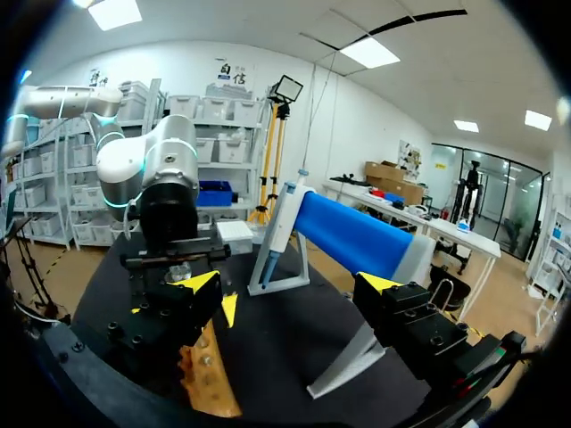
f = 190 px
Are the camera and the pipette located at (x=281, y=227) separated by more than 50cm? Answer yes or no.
No
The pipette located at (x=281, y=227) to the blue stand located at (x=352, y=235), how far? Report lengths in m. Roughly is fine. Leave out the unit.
0.13
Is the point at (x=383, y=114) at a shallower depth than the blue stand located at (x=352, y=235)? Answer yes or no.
No
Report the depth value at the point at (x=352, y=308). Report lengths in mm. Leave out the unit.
391
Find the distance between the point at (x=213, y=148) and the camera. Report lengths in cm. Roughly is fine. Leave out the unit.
163
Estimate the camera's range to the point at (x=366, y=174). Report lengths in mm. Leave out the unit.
3130
